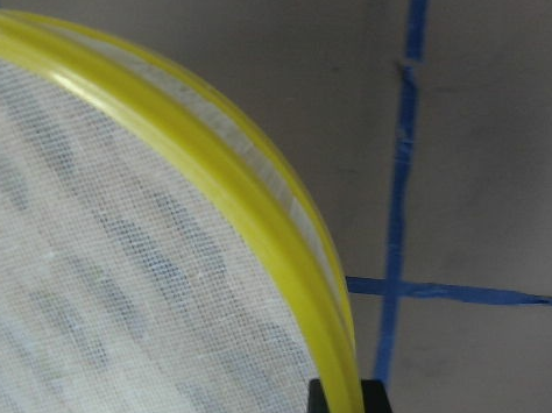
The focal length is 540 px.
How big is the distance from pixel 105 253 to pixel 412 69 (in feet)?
0.706

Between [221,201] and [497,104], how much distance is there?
0.238 metres

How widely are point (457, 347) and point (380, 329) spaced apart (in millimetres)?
48

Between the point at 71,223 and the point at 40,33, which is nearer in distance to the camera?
the point at 40,33

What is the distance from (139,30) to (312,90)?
103 mm

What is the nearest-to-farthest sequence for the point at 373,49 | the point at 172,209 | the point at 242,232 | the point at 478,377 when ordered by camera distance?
the point at 242,232, the point at 172,209, the point at 373,49, the point at 478,377

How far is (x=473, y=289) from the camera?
1.044 feet

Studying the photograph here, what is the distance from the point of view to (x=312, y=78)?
0.308 metres

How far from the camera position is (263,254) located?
0.116 metres

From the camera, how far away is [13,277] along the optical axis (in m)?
0.157

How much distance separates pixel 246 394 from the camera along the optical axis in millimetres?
155

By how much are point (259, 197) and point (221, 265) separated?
3.7 cm

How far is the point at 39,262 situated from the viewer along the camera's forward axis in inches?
6.09

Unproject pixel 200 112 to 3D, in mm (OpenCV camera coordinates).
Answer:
(-17, -22, 126)

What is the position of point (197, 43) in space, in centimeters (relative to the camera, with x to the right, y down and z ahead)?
(-4.4, -9.2, 31.0)

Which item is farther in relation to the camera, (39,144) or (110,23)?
(110,23)

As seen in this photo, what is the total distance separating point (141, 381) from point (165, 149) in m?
0.081

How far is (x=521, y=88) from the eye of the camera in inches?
11.75

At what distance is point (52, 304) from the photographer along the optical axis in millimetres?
158

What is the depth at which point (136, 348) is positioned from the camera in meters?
0.159

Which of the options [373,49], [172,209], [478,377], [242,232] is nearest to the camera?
[242,232]

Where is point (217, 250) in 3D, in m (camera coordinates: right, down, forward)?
(-0.016, 0.012, 0.146)

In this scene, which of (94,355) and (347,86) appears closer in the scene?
(94,355)
